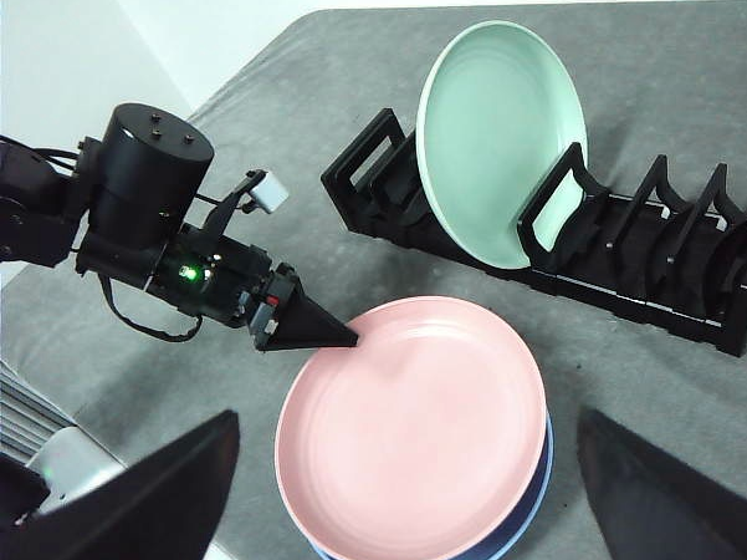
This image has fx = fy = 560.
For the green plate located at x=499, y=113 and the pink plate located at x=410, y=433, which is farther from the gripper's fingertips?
the green plate
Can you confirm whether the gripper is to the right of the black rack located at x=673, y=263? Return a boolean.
false
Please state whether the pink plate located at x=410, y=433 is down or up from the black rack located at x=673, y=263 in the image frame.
down
